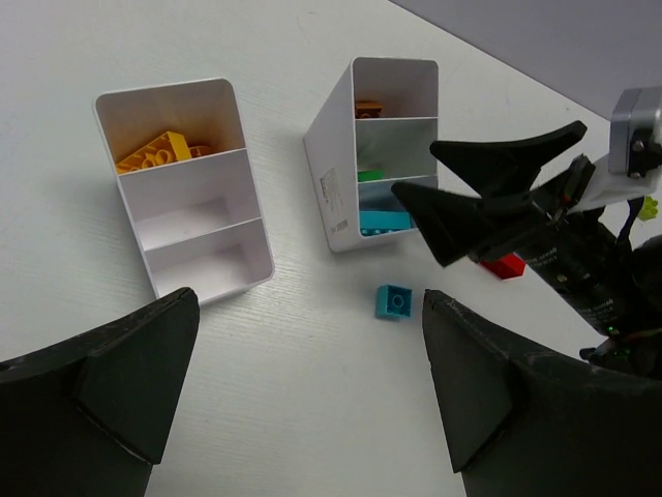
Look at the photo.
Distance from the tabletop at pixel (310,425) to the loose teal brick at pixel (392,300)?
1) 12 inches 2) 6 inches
2

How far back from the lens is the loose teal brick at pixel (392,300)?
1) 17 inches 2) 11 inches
1

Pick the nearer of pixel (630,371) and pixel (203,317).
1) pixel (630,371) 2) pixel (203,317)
1

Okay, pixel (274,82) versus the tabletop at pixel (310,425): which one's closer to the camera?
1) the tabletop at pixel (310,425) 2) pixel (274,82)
1

